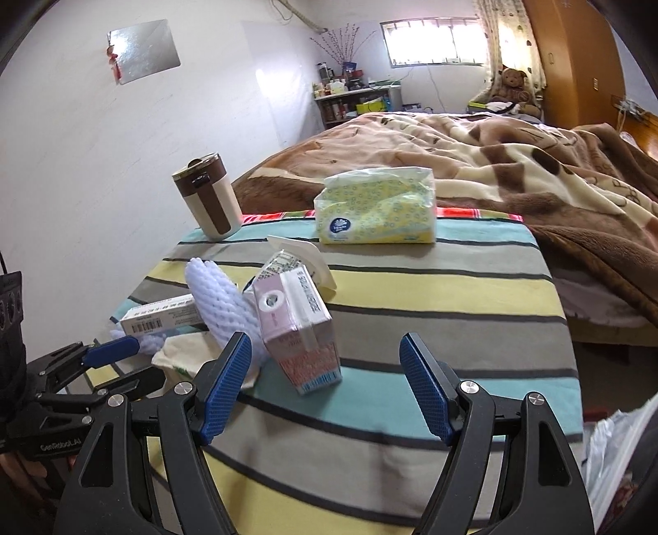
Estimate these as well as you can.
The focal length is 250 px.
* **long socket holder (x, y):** not in this picture
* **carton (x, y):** (296, 329)
